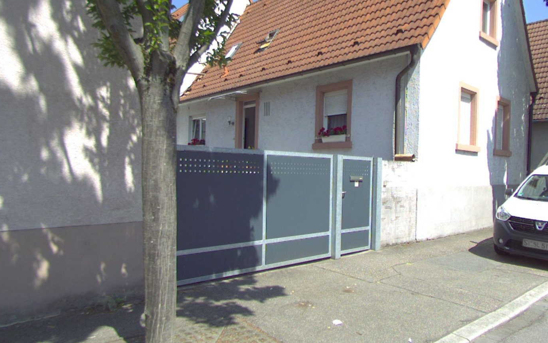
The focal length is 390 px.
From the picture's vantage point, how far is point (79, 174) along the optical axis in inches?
153

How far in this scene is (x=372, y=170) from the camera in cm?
744

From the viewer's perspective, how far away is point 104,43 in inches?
95.3

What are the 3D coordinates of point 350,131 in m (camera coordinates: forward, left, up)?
(9.67, -1.87, 0.94)

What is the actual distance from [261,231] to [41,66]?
3301mm

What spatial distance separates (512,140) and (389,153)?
543 centimetres

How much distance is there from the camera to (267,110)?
39.8 feet

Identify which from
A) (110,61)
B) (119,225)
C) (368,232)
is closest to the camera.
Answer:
(110,61)

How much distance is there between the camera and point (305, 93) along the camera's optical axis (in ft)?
35.7

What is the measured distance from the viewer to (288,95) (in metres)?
11.4

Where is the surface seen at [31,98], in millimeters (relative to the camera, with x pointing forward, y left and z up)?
(3672, 2241, 647)

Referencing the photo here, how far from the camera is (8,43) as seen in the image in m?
3.55

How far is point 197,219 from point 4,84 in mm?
2441

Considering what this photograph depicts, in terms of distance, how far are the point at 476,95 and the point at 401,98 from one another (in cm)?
297

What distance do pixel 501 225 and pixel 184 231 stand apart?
5.56 m

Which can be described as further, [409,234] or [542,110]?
[542,110]

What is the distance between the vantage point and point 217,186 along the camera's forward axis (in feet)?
16.9

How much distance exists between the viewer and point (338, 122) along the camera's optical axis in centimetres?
1045

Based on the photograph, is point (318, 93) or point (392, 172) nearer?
point (392, 172)

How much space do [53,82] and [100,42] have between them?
5.61 feet

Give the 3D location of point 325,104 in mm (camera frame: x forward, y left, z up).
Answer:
(10500, -1357, 1706)

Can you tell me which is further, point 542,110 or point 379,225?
point 542,110

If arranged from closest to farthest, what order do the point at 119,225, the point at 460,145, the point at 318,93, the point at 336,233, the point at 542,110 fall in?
the point at 119,225 → the point at 336,233 → the point at 460,145 → the point at 318,93 → the point at 542,110
